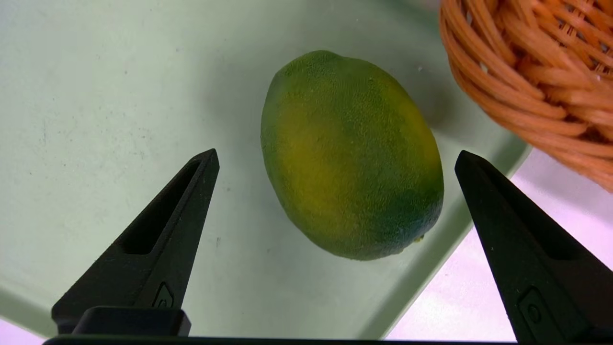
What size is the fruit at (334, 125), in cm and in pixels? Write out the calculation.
Physical size ≈ 8.1 cm
Edges: (300, 56), (398, 253)
Size in the image = √((398 − 300)² + (253 − 56)²) = 220 px
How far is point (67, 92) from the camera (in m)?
0.168
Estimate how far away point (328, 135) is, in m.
0.100
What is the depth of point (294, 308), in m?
0.193
